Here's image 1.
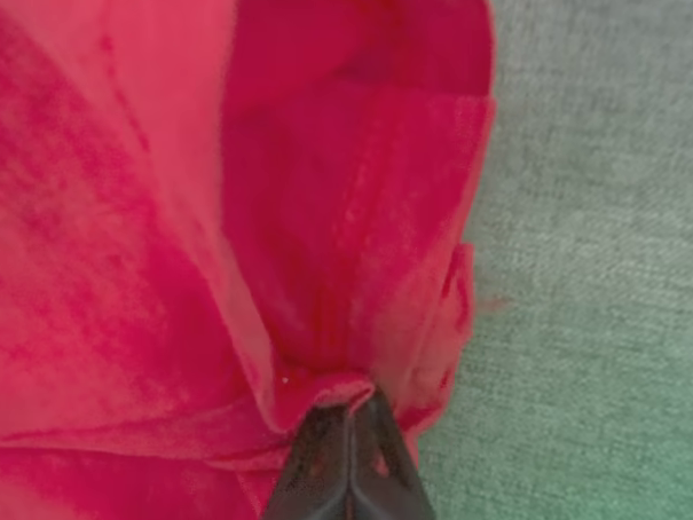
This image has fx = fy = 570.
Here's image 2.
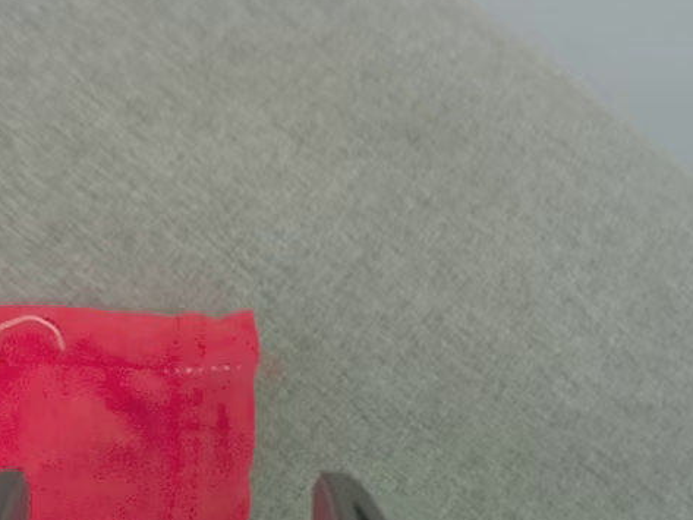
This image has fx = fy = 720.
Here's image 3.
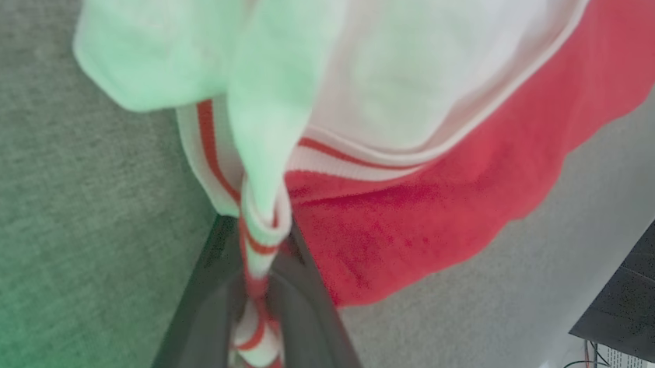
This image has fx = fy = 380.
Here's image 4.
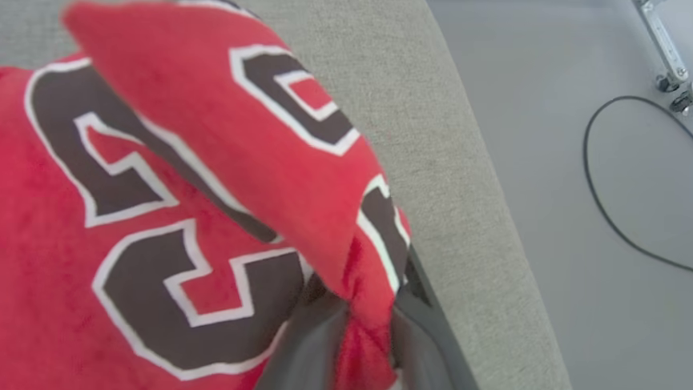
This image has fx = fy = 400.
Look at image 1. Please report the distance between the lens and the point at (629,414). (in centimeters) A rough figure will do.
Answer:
9 cm
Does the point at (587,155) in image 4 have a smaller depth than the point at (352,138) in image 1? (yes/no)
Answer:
No
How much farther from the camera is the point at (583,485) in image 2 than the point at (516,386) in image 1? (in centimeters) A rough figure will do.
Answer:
10 cm
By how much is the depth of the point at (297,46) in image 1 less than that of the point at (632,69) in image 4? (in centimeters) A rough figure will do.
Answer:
62 cm
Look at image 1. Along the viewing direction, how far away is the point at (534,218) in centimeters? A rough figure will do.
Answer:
9 cm
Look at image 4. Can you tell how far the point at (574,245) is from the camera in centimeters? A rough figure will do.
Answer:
58 cm
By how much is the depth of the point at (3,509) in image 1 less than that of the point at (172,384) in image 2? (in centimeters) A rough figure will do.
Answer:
5 cm
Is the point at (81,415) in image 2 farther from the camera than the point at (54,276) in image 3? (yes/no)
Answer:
Yes
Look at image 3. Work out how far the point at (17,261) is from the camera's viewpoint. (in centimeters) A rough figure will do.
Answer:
6 cm
